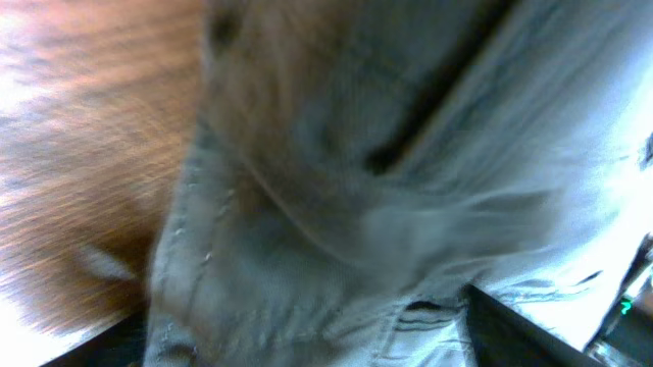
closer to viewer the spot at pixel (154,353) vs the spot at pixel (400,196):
spot at pixel (154,353)
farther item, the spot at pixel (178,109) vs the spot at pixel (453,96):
spot at pixel (453,96)
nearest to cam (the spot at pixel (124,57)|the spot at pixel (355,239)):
spot at pixel (124,57)
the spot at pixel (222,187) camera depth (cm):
8.2
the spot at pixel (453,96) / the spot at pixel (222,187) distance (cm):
7.2
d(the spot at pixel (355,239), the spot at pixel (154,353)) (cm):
6.1
